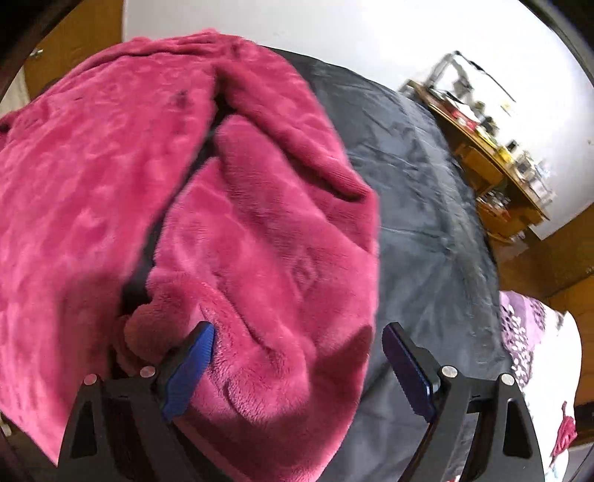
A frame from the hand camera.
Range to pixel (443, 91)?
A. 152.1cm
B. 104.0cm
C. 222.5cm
B
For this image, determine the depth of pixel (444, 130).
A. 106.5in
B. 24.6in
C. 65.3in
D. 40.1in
D
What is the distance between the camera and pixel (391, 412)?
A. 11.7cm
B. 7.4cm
A
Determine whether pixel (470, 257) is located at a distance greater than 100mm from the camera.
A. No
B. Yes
B
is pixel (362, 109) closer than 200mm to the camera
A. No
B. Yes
A
